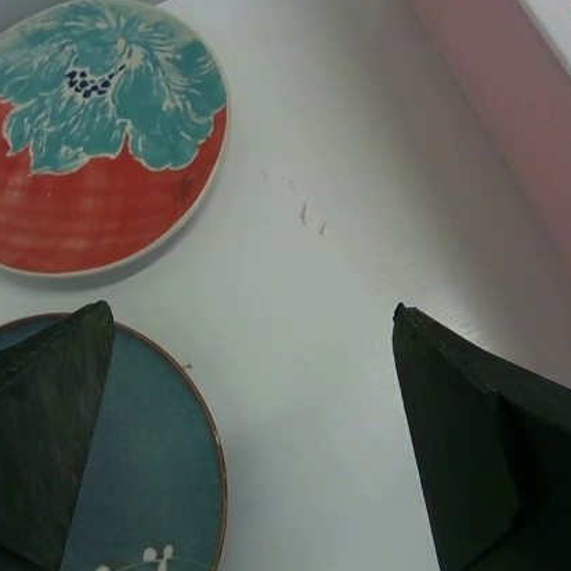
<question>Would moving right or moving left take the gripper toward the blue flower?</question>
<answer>Left.</answer>
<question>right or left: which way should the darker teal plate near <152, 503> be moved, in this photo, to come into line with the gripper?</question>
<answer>Right.</answer>
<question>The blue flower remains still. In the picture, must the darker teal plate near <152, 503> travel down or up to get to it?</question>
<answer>Up.</answer>
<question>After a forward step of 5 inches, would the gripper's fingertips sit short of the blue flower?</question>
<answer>Yes.</answer>
